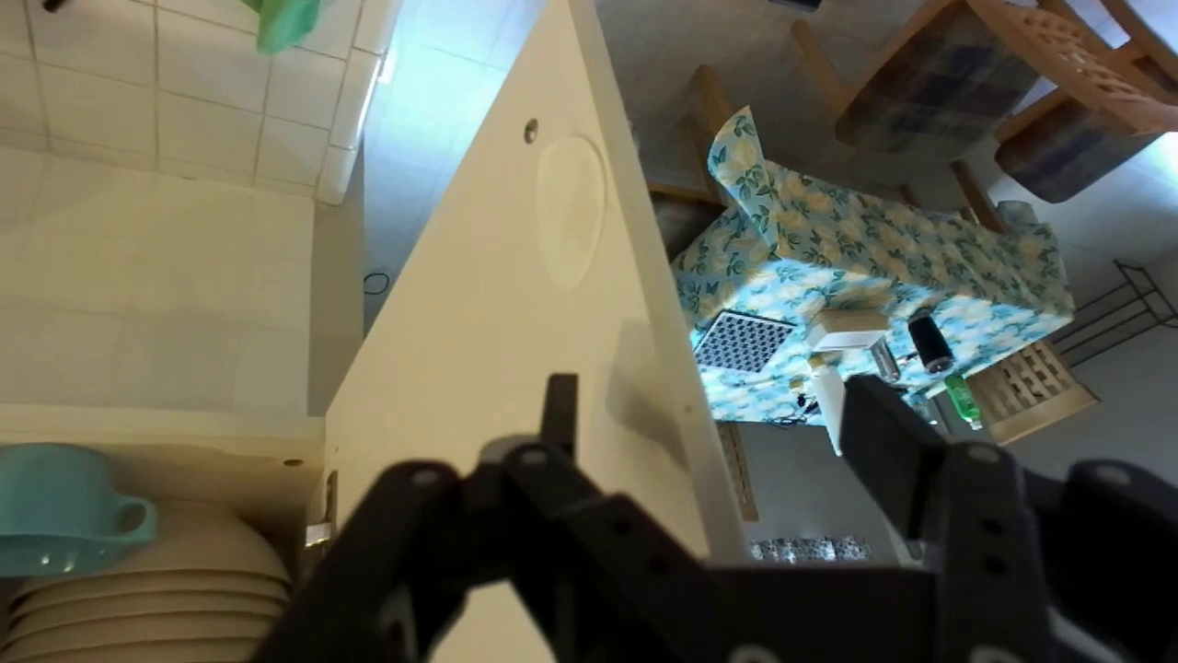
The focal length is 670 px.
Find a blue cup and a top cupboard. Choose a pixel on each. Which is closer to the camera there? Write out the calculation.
Blue cup: pixel (55, 501), depth ≈ 41.3 cm
Top cupboard: pixel (167, 427), depth ≈ 45.6 cm
Comparison: 41.3 < 45.6
Closer to the camera: blue cup
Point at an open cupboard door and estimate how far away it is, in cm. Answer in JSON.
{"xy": [488, 314], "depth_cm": 26.2}
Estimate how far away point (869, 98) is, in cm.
164.7
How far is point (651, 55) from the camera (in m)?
2.02
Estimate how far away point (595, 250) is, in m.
0.19
